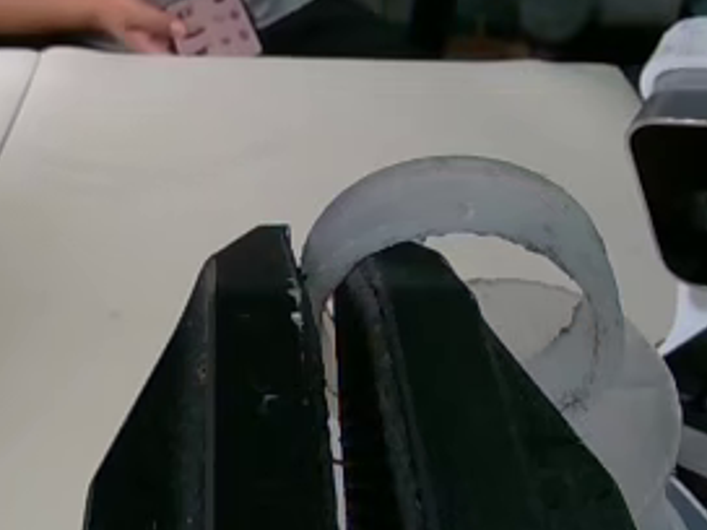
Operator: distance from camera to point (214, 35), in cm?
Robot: 90.7cm, roughly.
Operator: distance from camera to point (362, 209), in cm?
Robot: 8.7cm, roughly.
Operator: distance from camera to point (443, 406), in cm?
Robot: 7.2cm, roughly.
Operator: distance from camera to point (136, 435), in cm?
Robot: 7.1cm, roughly.
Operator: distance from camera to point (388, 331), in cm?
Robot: 7.8cm, roughly.
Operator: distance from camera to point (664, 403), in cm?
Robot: 10.5cm, roughly.
